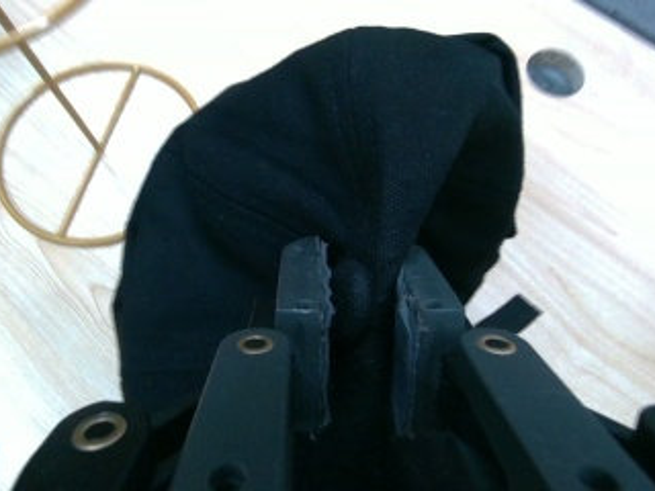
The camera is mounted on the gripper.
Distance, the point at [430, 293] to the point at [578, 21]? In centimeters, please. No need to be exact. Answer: 43
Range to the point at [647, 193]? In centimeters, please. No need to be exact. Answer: 35
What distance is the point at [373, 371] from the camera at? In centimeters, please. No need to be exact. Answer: 9
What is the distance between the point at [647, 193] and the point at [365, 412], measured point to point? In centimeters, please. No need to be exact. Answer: 36
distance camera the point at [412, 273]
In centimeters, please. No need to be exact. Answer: 9
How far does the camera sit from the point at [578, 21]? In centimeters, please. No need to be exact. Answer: 40
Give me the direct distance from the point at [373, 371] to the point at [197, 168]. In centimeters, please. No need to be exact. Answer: 10
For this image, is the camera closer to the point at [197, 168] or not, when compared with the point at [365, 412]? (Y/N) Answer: N.
